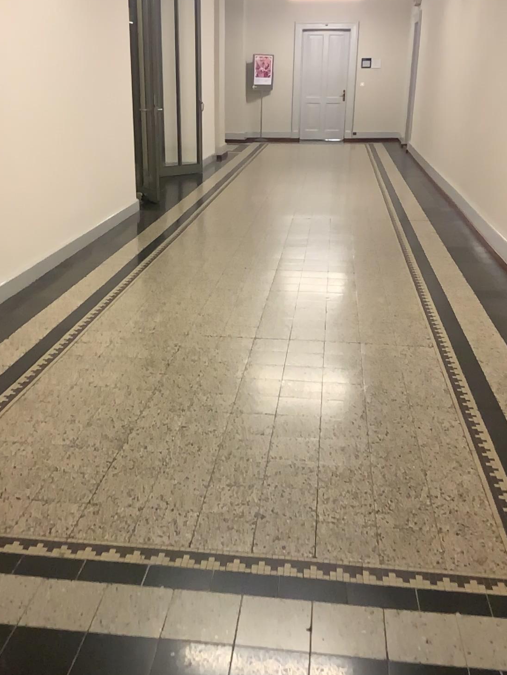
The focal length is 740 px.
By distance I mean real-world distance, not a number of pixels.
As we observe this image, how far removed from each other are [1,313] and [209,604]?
9.96ft

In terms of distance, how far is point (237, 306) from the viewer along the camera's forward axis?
15.5 ft

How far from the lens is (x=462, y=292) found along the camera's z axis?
501 centimetres

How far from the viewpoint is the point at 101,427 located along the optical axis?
3.15 metres

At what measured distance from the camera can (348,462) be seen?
2898mm

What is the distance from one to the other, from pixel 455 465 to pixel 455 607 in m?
0.83

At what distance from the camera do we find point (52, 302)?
189 inches

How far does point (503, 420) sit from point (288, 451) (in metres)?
1.00

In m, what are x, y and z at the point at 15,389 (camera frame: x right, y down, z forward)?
(-1.14, 0.25, 3.50)

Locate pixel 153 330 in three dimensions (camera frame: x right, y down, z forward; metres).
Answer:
(-0.58, -0.04, 4.30)

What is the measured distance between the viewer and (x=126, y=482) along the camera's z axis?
2725mm

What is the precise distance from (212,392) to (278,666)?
1.72m

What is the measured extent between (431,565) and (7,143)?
3780 millimetres

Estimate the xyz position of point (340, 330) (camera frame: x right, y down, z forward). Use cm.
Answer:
(51, -4, 432)

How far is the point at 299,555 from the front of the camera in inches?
92.2

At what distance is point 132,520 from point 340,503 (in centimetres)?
73

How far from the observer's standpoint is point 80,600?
211 cm

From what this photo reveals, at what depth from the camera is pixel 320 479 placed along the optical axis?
9.10 ft
